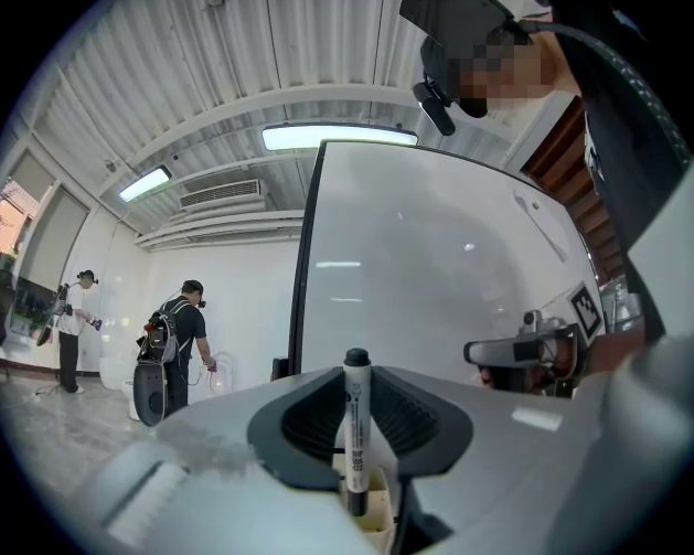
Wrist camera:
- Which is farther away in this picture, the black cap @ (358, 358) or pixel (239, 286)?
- Pixel (239, 286) is further.
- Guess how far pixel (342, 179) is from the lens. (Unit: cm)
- Close to 34.1 centimeters.
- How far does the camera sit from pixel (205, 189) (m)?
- Pixel (205, 189) sits about 1.456 meters away.
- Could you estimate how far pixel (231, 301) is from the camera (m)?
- 1.561 meters, roughly.
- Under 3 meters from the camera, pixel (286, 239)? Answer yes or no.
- Yes
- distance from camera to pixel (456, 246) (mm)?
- Around 295 millimeters.
